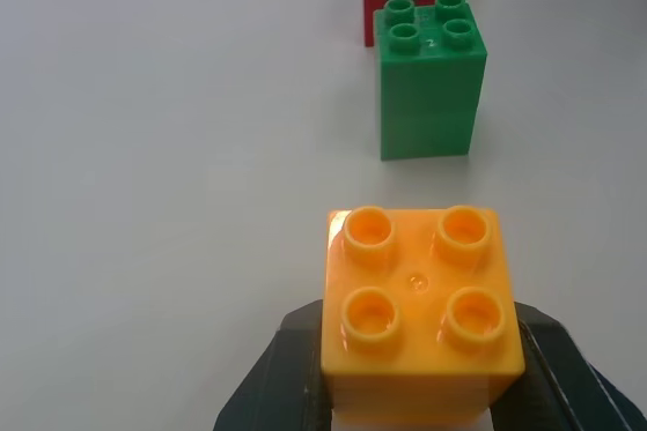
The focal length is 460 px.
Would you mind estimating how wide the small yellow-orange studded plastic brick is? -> About 32 mm.
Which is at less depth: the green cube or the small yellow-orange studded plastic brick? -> The small yellow-orange studded plastic brick.
